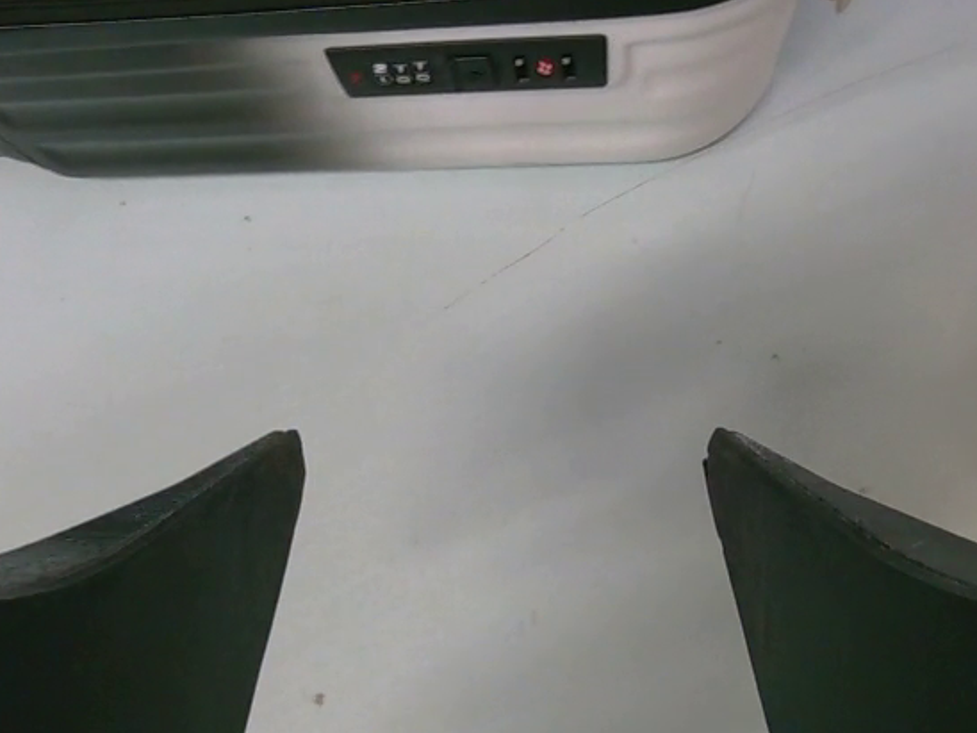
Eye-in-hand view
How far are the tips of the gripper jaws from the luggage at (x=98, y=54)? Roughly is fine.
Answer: 215 millimetres
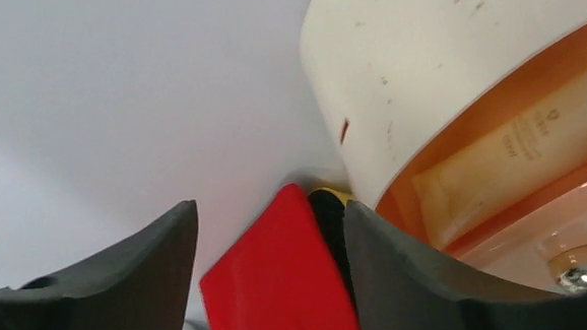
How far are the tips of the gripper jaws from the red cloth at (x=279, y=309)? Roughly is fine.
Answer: 289 millimetres
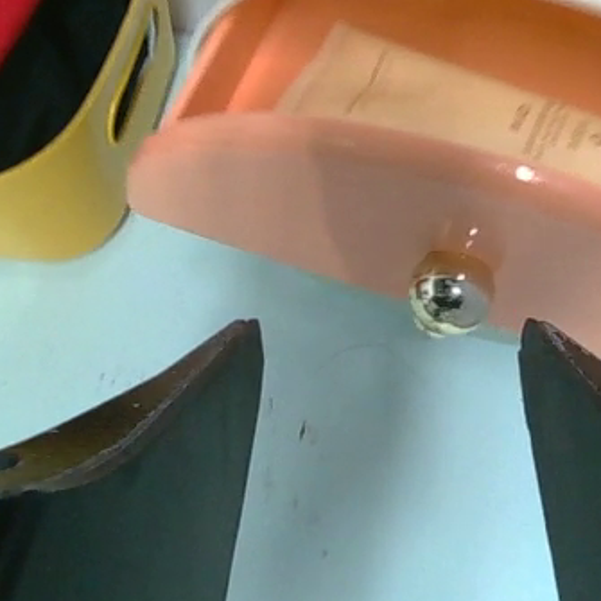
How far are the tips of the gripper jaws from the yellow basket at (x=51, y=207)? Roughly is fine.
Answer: 253 millimetres
